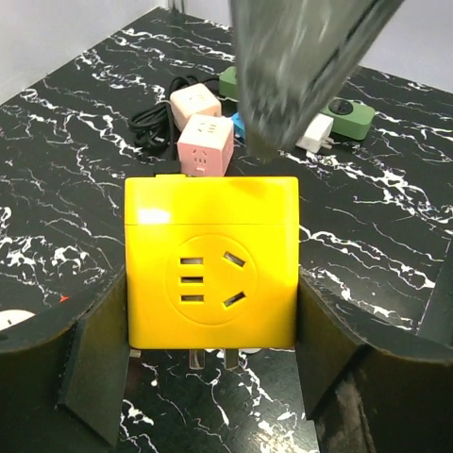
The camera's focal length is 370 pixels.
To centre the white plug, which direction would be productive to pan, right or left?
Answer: right
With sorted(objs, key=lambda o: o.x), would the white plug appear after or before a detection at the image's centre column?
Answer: after
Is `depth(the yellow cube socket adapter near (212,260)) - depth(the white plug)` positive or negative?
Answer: negative
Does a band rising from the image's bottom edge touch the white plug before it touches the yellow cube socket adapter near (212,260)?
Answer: no
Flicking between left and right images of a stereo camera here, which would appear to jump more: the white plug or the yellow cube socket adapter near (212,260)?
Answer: the yellow cube socket adapter
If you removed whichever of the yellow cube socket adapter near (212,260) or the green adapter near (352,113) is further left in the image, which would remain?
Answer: the green adapter
